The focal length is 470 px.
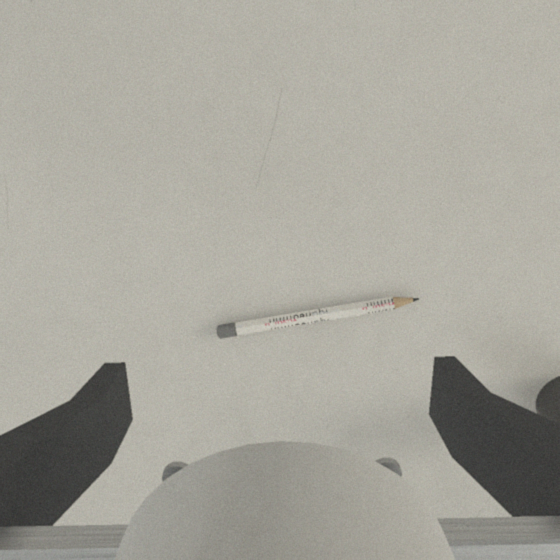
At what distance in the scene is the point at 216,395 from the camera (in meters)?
0.268

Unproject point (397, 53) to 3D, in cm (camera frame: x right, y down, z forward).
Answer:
(5.1, -9.9, 20.5)

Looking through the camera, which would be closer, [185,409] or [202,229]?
[202,229]

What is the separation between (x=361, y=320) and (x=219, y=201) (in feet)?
0.317

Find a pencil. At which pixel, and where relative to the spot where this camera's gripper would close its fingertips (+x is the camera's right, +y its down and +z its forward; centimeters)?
(311, 316), offset (1.6, -1.4, 10.3)

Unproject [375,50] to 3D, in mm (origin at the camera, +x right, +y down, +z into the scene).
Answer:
(42, -100, 205)

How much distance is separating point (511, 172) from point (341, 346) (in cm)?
12.0

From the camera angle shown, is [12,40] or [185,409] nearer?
[12,40]

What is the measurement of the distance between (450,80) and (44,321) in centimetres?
23.5

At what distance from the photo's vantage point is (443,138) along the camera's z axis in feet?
0.712

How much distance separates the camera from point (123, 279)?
0.802 ft

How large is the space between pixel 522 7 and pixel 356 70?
0.238 ft

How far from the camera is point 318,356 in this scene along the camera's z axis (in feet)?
0.848

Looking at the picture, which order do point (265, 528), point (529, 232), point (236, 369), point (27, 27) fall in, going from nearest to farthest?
point (265, 528) → point (27, 27) → point (529, 232) → point (236, 369)

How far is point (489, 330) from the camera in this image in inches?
9.89

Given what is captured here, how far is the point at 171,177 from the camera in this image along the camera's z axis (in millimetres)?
225

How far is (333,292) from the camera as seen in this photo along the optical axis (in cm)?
24.5

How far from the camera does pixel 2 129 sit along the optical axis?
0.718ft
